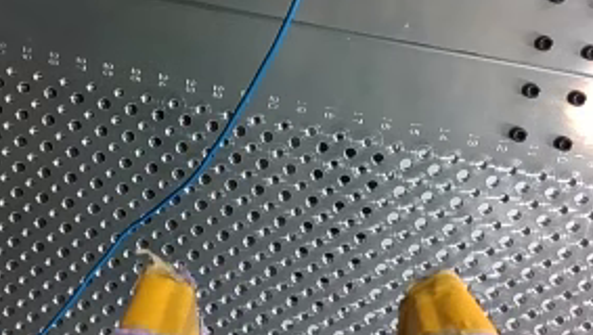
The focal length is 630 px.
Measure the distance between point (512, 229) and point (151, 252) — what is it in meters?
0.262

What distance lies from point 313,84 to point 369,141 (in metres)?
0.056

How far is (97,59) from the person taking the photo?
449 mm

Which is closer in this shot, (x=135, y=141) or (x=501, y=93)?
(x=501, y=93)

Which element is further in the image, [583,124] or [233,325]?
[233,325]

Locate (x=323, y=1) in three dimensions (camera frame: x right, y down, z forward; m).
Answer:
(0.018, -0.110, 0.423)

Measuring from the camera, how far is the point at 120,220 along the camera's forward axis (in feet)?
1.551

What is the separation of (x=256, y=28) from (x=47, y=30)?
0.149 m

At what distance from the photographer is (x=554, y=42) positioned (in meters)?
0.413

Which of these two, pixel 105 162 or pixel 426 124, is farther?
pixel 105 162

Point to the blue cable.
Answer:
(233, 122)

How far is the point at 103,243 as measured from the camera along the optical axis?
1.569ft

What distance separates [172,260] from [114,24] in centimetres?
17.6

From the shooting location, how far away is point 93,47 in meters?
0.448

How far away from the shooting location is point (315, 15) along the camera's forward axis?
16.77 inches

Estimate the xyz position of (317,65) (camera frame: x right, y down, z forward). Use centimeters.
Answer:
(1.4, -6.9, 43.3)

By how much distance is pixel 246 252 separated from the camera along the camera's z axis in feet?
1.531

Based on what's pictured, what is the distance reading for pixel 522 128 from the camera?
1.386ft
